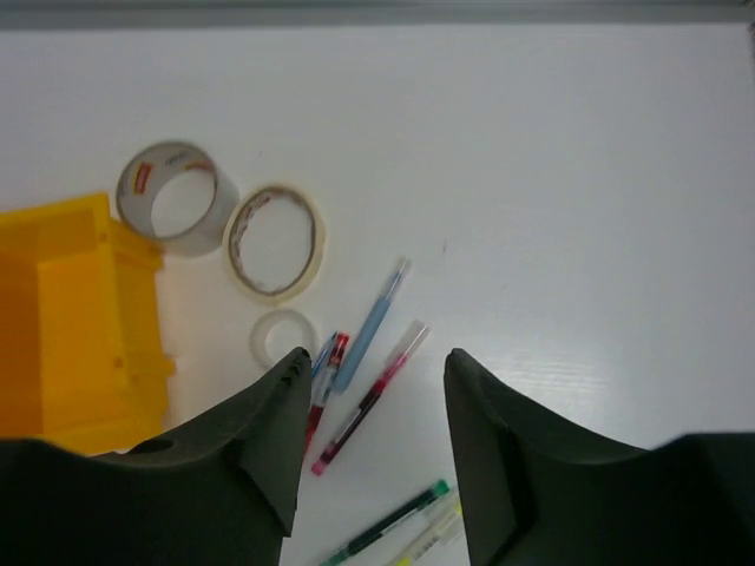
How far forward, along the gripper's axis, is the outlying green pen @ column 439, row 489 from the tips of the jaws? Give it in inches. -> 1.2 in from the fingertips.
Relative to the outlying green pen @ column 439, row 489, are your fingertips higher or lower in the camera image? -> The fingertips are higher in the camera image.
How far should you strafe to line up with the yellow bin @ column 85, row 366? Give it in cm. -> About 23.5 cm left.
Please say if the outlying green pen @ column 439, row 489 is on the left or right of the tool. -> The answer is right.
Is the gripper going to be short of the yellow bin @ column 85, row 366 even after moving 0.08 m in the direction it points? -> Yes
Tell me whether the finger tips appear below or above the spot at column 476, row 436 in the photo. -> The finger tips appear above the spot at column 476, row 436 in the photo.
